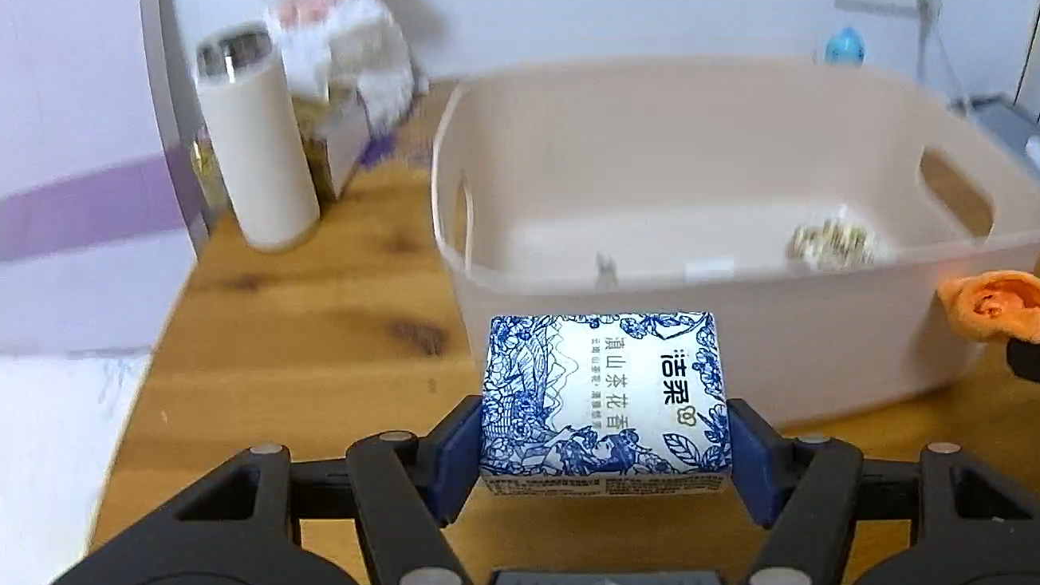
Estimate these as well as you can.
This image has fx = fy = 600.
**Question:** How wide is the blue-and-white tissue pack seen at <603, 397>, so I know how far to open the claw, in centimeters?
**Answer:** The blue-and-white tissue pack seen at <603, 397>: about 5.9 cm.

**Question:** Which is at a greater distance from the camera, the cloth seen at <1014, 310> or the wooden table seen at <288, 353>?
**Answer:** The wooden table, by depth.

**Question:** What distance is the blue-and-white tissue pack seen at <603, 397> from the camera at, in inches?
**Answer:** Depth: 5.6 in.

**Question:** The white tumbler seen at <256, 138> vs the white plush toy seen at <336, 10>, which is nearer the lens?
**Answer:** I'd say the white tumbler.

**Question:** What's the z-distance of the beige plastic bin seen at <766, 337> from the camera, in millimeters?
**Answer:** The beige plastic bin seen at <766, 337> sits about 213 mm away.

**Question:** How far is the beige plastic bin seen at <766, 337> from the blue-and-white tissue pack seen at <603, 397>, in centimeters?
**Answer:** Approximately 9.2 cm.

